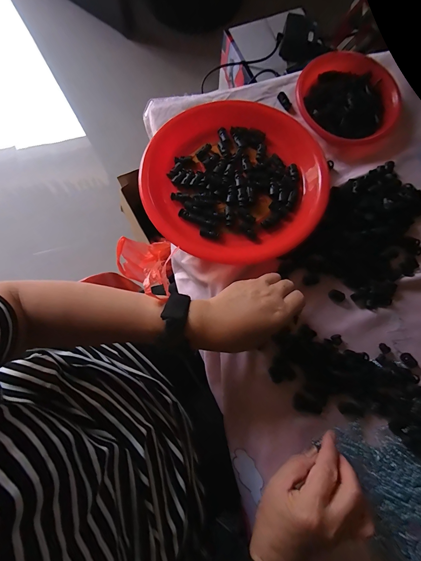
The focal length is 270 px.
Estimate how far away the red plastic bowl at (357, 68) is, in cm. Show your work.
Edges: (295, 97), (401, 97)
Real span ≈ 16.7 cm
Span in pixels = 401 - 295 = 106 px
Depth = focal length · real span / span in pixels = 270 · 16.7 / 106 = 42.5 cm
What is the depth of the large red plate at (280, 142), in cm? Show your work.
Edges: (138, 182), (329, 182)
Real span ≈ 27.9 cm
Span in pixels = 329 - 138 = 191 px
Depth = focal length · real span / span in pixels = 270 · 27.9 / 191 = 39.4 cm
